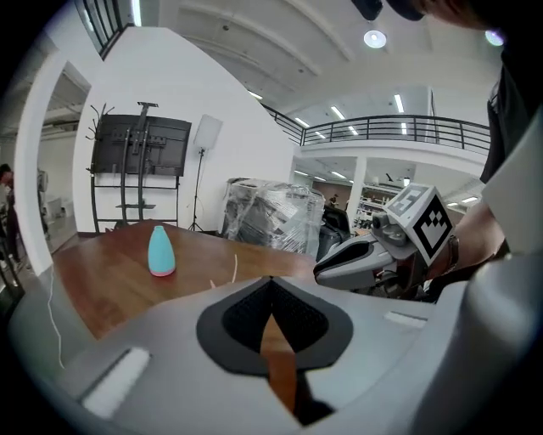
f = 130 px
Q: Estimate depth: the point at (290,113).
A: 4.05 m
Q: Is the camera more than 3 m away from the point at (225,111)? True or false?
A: False
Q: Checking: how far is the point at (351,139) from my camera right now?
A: 3.02 m
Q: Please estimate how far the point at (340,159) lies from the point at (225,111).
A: 3.51 m
